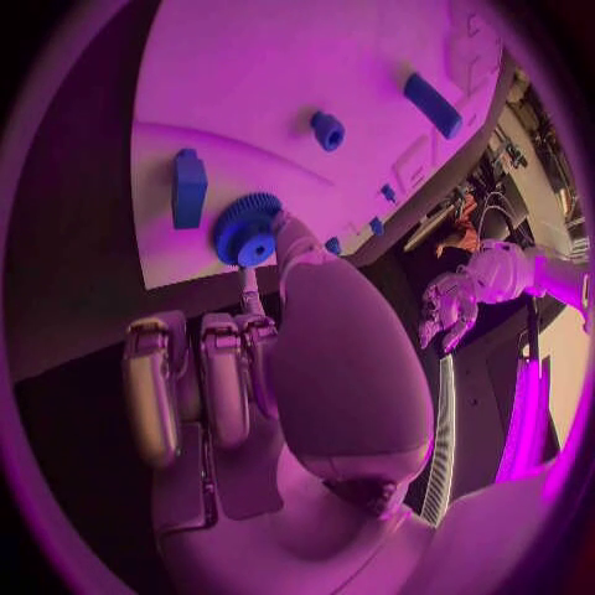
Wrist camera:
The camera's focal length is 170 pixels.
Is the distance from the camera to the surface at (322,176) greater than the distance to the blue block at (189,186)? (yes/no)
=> Yes
